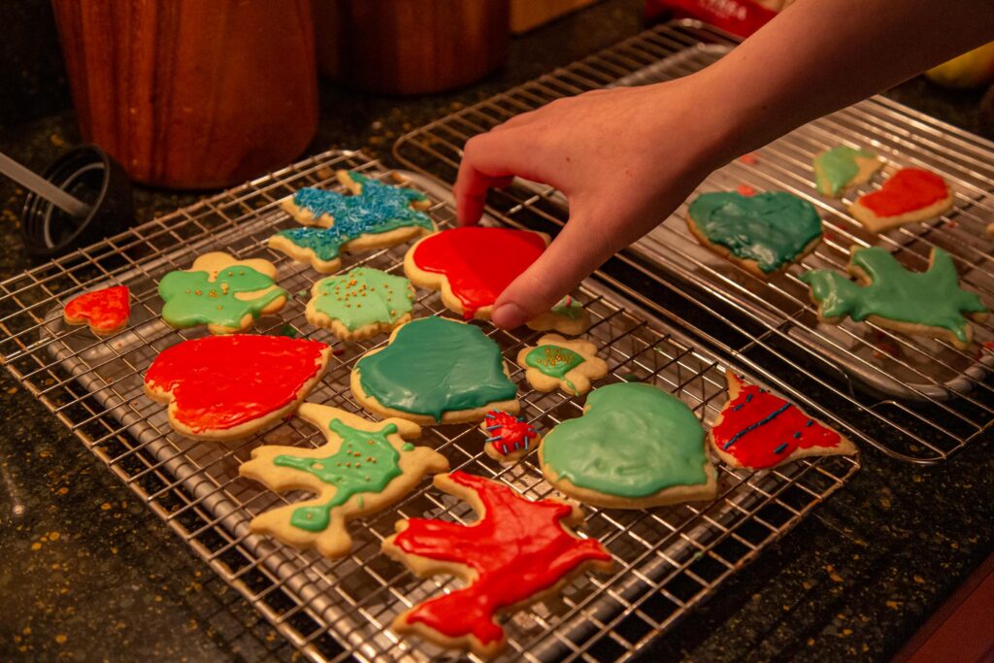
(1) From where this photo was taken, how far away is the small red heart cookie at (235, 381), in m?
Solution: 0.660 m
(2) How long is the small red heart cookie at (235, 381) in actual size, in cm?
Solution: 8.0 cm
